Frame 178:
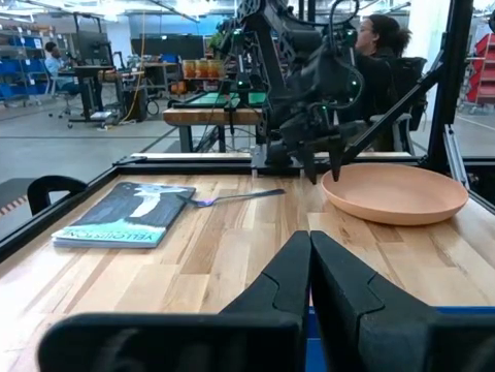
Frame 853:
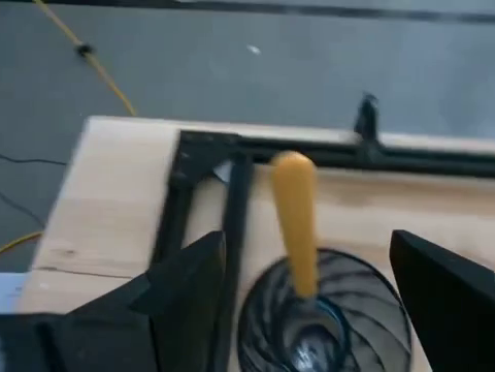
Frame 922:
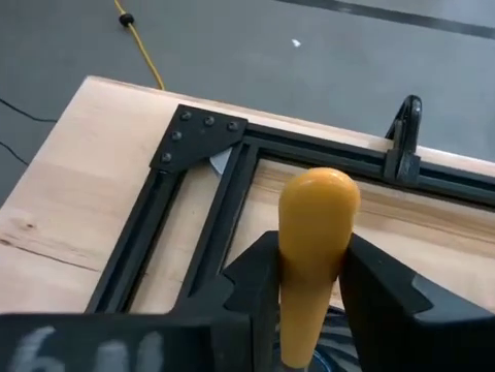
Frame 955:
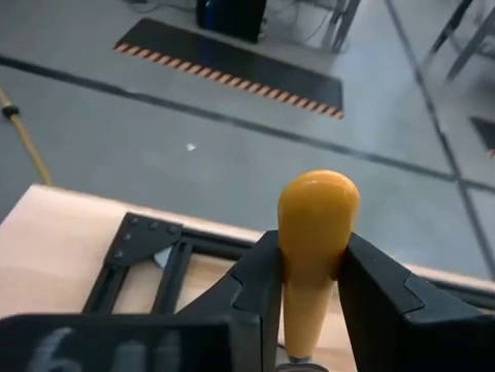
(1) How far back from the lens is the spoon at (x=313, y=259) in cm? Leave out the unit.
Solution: 9.1
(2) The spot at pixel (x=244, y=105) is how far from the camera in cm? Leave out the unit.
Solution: 214.8
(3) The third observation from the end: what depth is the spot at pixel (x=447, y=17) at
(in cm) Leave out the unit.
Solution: 162.6
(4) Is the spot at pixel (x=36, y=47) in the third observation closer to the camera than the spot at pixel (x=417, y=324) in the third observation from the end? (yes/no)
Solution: No
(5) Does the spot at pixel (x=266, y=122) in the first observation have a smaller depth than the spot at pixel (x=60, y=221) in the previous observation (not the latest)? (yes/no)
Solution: No
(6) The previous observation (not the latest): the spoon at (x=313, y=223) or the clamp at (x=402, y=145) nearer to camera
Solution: spoon
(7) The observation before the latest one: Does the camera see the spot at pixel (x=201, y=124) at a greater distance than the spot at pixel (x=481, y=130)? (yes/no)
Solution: No
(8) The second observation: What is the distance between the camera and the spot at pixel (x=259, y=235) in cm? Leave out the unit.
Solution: 31.4
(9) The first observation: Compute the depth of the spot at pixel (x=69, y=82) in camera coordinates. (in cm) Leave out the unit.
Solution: 587.5
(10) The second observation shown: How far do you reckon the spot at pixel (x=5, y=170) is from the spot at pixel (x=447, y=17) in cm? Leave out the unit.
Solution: 223.5
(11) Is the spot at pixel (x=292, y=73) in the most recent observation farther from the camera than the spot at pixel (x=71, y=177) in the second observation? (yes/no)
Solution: Yes
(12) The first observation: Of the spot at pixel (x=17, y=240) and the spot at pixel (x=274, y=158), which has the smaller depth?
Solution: spot at pixel (x=17, y=240)
